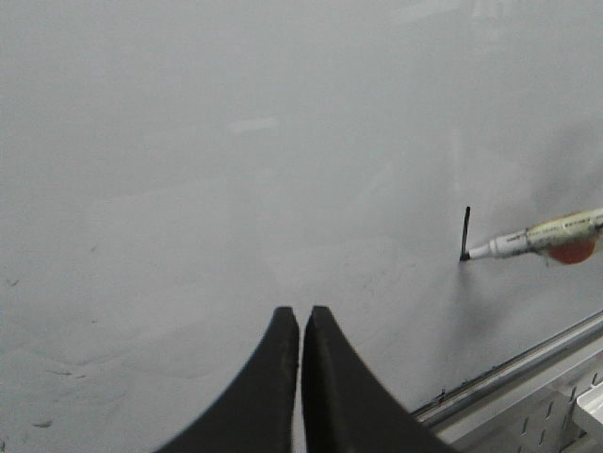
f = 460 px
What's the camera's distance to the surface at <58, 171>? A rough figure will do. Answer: 183 millimeters
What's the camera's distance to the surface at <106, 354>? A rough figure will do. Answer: 217 millimeters
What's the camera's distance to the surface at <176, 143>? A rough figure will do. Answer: 202 millimeters
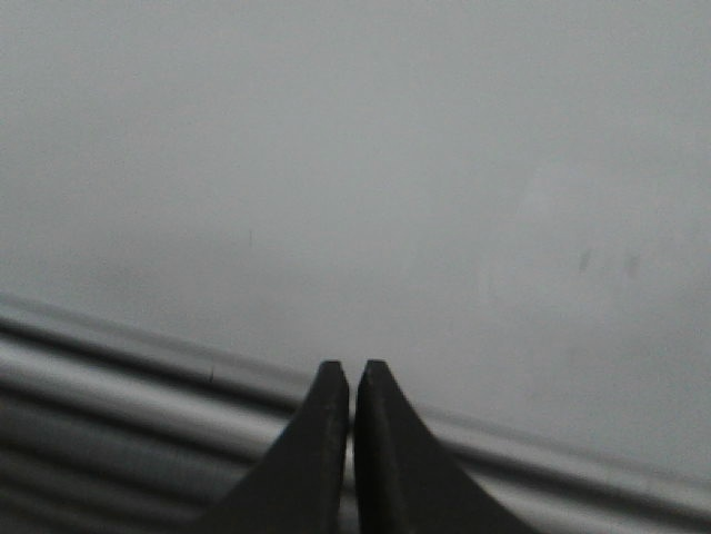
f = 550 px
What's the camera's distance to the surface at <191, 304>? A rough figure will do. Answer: 291 millimeters
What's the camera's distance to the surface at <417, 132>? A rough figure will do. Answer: 222 millimeters
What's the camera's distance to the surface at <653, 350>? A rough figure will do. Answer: 242 millimeters
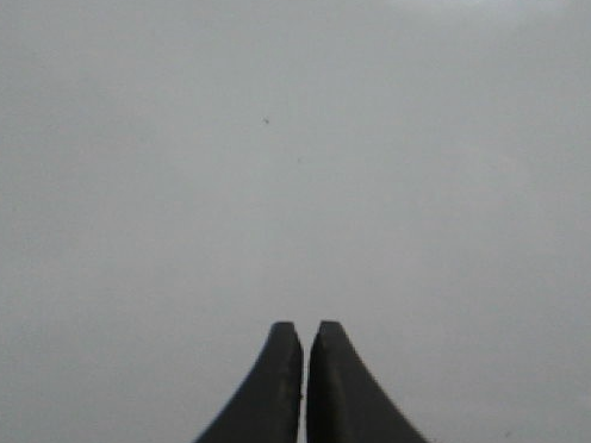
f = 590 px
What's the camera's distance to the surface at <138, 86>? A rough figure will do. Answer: 282 millimeters
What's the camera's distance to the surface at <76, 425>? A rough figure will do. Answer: 269 millimeters
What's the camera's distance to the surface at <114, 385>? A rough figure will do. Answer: 270 millimeters
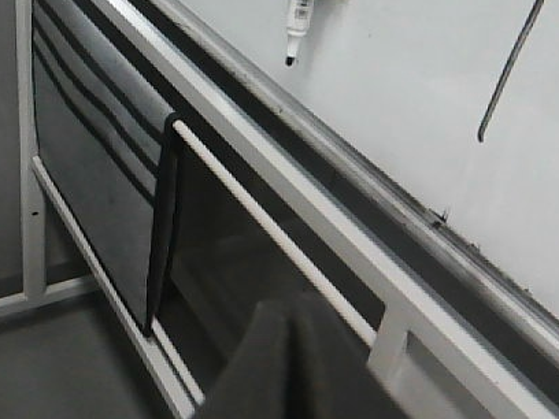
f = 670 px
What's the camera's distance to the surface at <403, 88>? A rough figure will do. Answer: 357 millimeters
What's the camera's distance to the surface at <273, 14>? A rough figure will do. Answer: 445 millimeters
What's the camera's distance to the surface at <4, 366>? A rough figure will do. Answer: 1251 millimeters
